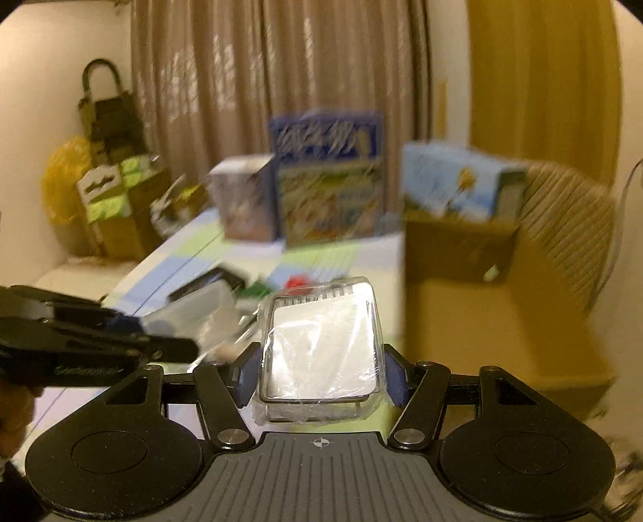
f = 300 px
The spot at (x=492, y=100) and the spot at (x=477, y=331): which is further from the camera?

the spot at (x=492, y=100)

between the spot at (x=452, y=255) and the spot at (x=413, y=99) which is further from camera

the spot at (x=413, y=99)

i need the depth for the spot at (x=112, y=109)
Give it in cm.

139.1 cm

